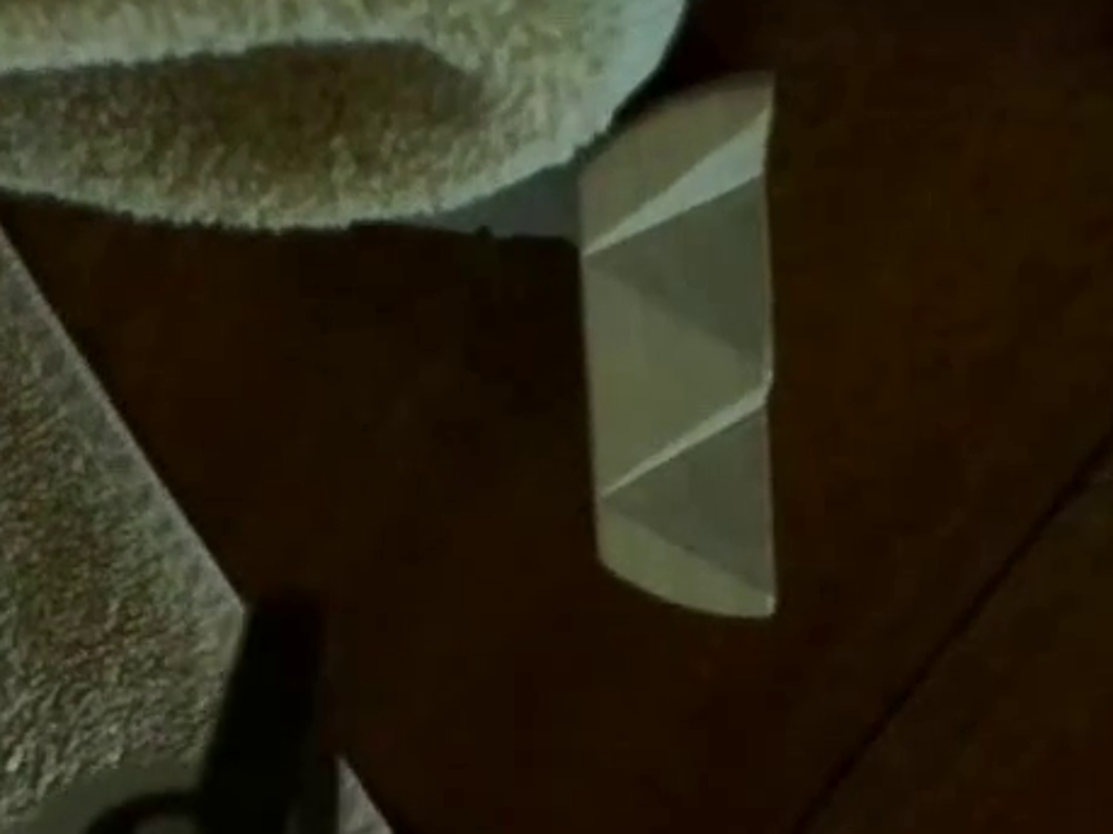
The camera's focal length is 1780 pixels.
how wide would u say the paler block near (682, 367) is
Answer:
2.3 cm
